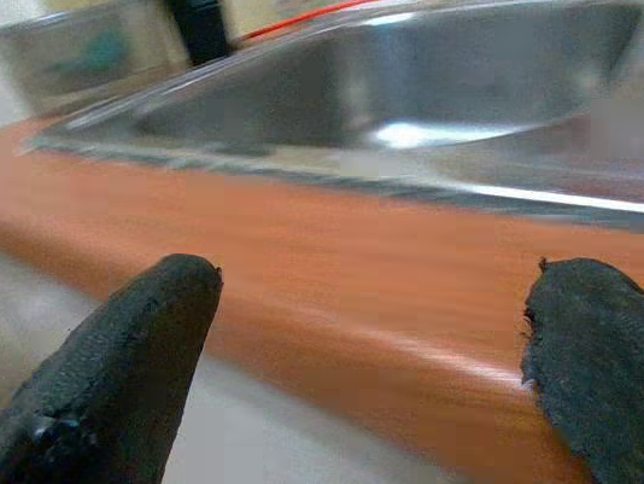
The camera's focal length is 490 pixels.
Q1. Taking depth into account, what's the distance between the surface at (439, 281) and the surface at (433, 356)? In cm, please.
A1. 2.1

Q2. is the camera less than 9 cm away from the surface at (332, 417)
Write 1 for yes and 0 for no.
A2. 0

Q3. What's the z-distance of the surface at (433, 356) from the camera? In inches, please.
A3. 4.0

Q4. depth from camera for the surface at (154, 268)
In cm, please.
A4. 9.0

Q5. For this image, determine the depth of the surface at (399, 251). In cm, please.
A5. 12.8

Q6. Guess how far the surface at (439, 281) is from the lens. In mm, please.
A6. 116

